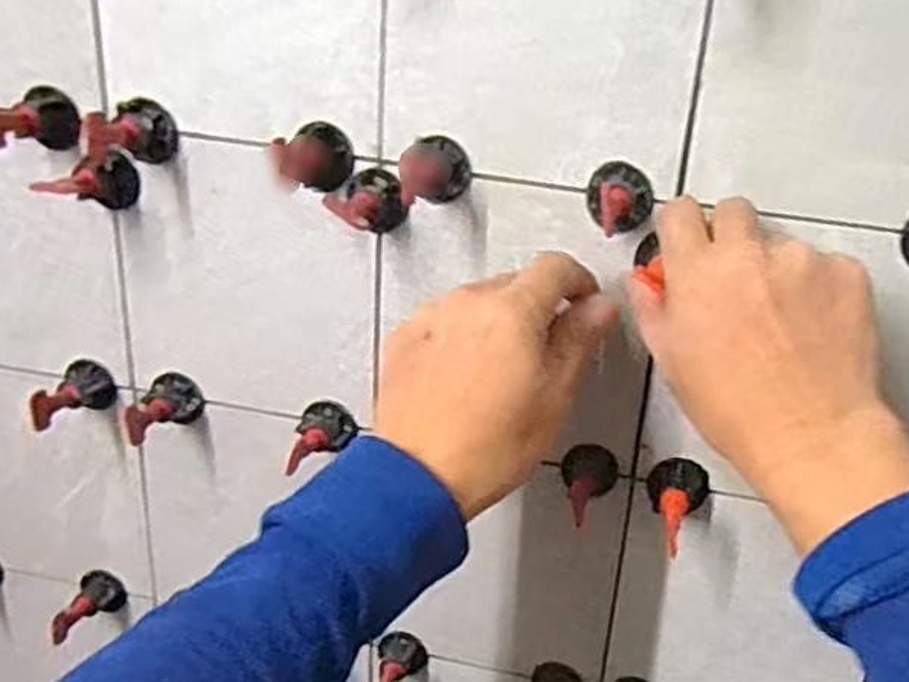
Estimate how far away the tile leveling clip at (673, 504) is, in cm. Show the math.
Opposite edges: (673, 457), (673, 558)
Real size ~ 5.4 cm
Size in the image = 558 - 457 = 101 px
Focal length ~ 860 px
Depth = focal length * real size / size in the image = 860 * 5.4 / 101 = 46.0 cm
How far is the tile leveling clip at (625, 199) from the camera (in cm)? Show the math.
Opposite edges: (615, 160), (615, 237)
Real size ~ 3.6 cm
Size in the image = 237 - 160 = 77 px
Depth = focal length * real size / size in the image = 860 * 3.6 / 77 = 40.2 cm
